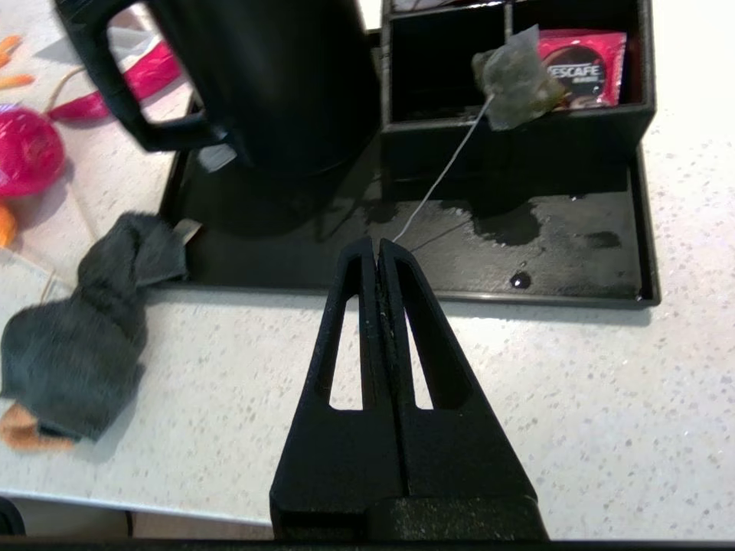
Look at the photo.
[INFO] the surface at 662,252 → the surface at 440,138 length: 0.166m.
[INFO] depth at the surface at 596,526: 0.289m.
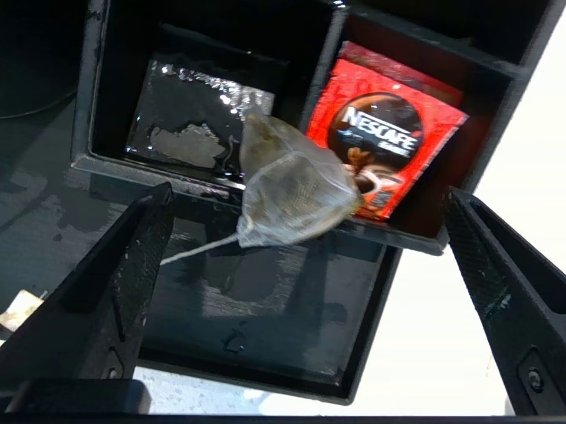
[INFO] the surface at 305,109 → the surface at 293,137 length: 0.028m.
[INFO] depth at the surface at 319,303: 0.231m.
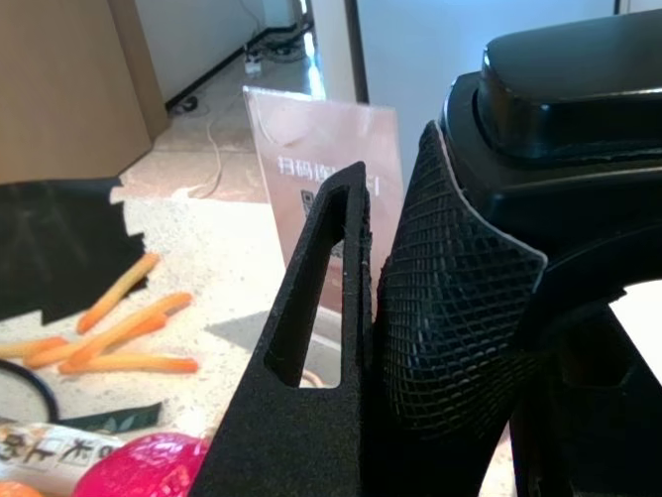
[INFO] the surface at 82,286 → the surface at 503,113 length: 0.498m.
[INFO] depth at the surface at 170,225: 0.579m.
